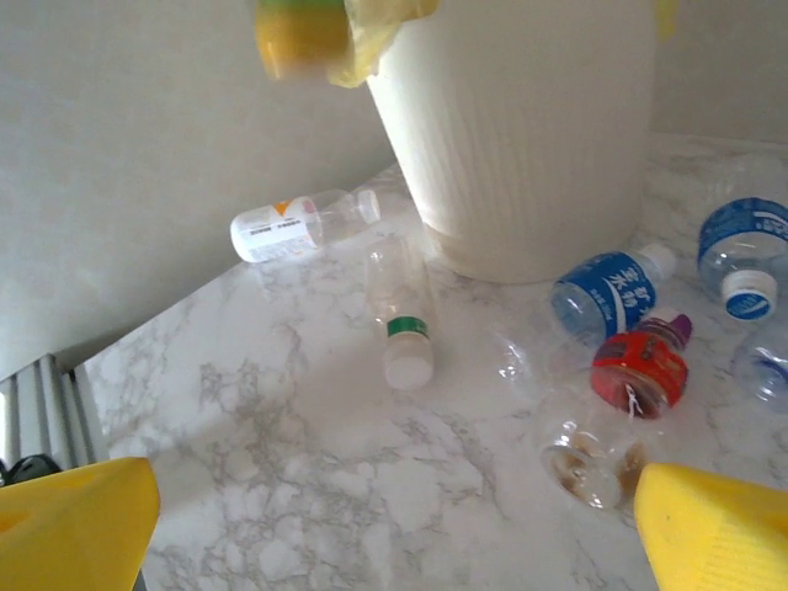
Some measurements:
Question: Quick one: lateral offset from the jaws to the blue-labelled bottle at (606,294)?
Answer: 14.5 cm to the right

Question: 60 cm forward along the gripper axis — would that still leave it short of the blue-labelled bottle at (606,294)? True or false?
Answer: false

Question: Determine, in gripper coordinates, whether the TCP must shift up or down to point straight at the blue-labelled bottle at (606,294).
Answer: down

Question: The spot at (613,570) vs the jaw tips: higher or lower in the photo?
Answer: lower

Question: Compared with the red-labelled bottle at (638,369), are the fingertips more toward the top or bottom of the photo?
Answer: bottom

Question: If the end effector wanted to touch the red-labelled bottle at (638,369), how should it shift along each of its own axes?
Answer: 14.5 cm to the right, 8.8 cm down, 17.9 cm forward

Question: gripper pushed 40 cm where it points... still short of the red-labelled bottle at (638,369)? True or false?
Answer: false

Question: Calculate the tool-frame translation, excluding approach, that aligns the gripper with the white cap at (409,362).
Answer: 0.9 cm to the right, 12.8 cm down

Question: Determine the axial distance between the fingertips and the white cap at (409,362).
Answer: 24.9 cm

